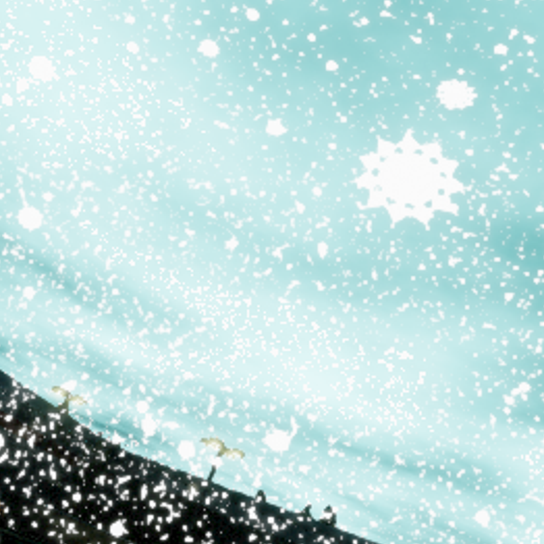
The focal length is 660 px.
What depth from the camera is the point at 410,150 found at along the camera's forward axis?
96cm

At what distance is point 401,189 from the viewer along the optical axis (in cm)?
93

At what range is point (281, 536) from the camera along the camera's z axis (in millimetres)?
55158

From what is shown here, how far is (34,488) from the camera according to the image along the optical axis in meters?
54.5

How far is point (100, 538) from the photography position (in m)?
42.9

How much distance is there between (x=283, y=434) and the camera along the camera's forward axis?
4.55m

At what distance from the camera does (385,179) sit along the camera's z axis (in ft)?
3.06

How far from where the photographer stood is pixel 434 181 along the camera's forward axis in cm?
93

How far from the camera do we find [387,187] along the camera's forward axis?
3.04ft
